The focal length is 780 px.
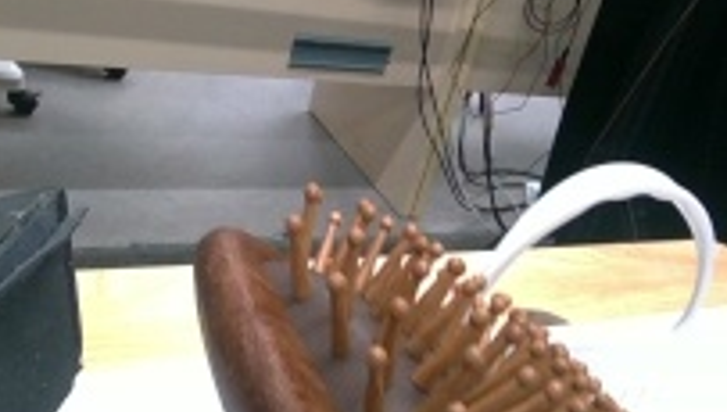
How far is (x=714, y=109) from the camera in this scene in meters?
1.417

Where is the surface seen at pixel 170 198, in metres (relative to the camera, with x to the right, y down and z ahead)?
(-0.397, -0.016, 1.587)

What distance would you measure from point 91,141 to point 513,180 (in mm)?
969

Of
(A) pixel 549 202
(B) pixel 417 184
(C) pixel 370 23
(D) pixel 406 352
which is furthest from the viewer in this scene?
(B) pixel 417 184

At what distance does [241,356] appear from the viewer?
0.363 ft

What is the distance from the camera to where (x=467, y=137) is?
1808mm

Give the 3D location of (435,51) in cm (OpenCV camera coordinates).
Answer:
(14.3, -31.1, 156.1)

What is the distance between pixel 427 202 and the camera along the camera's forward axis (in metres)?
1.773

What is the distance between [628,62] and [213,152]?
3.053 ft

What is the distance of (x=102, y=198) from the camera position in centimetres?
152.4

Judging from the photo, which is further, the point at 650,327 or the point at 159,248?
the point at 159,248

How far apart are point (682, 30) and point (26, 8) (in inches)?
42.38

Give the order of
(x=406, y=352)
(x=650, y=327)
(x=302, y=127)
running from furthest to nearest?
(x=302, y=127) > (x=650, y=327) > (x=406, y=352)

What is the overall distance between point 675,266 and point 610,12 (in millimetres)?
914

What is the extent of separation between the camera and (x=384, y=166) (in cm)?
182.4

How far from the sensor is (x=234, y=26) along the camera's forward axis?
1372mm

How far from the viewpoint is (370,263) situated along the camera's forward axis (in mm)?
131

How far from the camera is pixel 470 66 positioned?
162.3 cm

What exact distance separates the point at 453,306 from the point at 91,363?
0.254 m

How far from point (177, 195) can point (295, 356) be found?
1537 millimetres

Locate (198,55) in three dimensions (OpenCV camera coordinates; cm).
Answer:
(-29.7, -27.1, 138.2)

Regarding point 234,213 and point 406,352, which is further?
point 234,213

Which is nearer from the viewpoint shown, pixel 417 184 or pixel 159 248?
pixel 159 248
